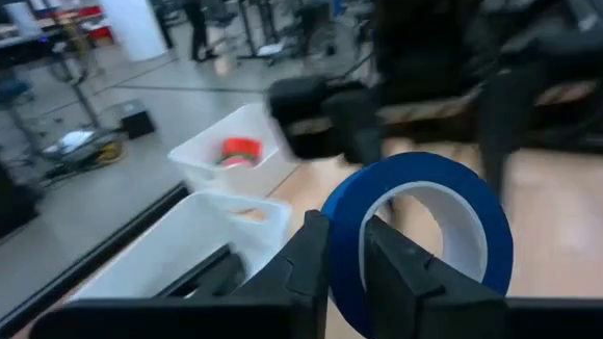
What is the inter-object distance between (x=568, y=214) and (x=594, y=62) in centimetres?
34.9

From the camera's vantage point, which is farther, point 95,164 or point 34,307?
point 95,164

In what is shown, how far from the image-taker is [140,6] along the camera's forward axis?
430.9cm

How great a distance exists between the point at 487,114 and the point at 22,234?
2.626m

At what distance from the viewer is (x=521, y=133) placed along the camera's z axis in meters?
0.180

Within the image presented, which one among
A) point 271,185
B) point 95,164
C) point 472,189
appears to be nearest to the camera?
point 472,189

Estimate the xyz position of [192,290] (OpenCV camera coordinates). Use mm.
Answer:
(-116, 130, 363)

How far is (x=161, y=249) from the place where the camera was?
36.9 cm

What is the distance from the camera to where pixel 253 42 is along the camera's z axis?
3.942 metres

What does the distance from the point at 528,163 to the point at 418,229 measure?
0.252m

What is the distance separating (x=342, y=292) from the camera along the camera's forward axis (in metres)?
0.097

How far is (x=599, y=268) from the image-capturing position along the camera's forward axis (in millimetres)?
360

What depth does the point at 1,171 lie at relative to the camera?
6.883ft

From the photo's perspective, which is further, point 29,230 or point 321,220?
point 29,230

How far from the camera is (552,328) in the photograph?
1.36 inches

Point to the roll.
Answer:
[422, 238]

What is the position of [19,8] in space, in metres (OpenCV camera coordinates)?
(-2.170, -1.236, 2.658)

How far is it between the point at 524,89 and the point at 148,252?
358 mm
